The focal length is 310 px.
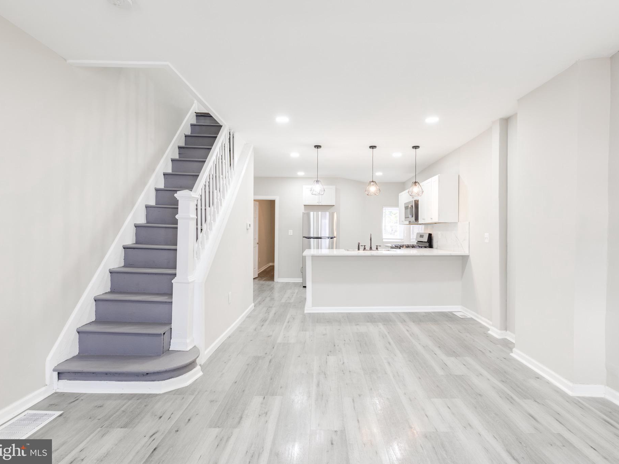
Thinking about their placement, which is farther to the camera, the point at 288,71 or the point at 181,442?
the point at 288,71

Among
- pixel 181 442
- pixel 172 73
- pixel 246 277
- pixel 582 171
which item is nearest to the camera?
pixel 181 442

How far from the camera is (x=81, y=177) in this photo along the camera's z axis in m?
2.71

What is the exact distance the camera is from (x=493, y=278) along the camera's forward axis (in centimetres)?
364

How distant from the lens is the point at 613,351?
7.14ft

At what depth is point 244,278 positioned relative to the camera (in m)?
4.44

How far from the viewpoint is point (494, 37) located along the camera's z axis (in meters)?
2.03

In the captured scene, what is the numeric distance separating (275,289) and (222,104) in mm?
4035

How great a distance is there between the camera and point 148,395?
2392 millimetres

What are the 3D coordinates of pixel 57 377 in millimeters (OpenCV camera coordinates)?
(-1881, 1094, 2441)

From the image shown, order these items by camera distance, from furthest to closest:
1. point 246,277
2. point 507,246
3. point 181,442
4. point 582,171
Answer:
1. point 246,277
2. point 507,246
3. point 582,171
4. point 181,442

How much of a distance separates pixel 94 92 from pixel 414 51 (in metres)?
2.72

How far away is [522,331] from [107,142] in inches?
170

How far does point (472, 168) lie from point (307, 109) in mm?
2546

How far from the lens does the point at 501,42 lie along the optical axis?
2.09 meters

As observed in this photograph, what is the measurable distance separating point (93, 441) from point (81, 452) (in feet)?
0.34

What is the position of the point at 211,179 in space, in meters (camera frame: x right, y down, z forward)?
(-1.04, -0.56, 3.41)

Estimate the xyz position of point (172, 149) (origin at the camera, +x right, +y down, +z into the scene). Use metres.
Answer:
(-1.83, -1.11, 4.30)

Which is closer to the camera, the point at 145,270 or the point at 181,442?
the point at 181,442

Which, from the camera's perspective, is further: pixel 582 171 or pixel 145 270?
pixel 145 270

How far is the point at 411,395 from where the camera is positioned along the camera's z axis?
7.49 ft

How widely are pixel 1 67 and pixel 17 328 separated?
1673 mm

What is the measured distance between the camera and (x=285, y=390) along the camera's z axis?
241 centimetres
